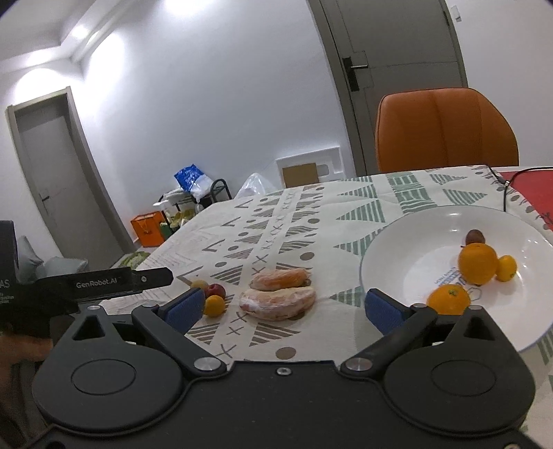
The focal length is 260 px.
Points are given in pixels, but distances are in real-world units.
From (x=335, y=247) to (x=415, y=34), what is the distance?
1.609 meters

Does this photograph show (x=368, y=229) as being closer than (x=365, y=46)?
Yes

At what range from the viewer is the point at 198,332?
0.856ft

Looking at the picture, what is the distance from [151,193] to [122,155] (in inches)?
20.45

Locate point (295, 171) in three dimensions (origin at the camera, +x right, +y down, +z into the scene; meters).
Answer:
(0.077, -0.385, 1.742)

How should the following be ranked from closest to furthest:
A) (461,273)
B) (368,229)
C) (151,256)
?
(461,273) → (368,229) → (151,256)

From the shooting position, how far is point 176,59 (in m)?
1.551

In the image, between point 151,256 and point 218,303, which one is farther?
point 151,256

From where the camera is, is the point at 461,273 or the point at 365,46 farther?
the point at 365,46

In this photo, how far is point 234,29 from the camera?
1356 mm

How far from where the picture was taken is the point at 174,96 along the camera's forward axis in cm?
171.8

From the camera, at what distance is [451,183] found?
0.365 m

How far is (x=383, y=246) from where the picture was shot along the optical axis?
0.250 meters

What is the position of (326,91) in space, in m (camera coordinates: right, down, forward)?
(0.270, -0.865, 1.458)

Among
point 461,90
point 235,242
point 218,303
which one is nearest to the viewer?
point 218,303

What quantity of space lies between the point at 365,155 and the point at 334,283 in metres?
1.511

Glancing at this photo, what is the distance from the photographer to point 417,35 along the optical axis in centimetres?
108.6

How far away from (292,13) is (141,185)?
203.4 centimetres

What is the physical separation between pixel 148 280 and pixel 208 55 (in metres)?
1.873

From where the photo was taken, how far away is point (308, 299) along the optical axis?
9.75 inches

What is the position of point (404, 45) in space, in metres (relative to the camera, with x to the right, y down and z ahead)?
(0.734, -1.111, 1.153)

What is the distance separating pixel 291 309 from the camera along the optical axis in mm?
242

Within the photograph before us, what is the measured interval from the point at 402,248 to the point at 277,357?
0.547 ft
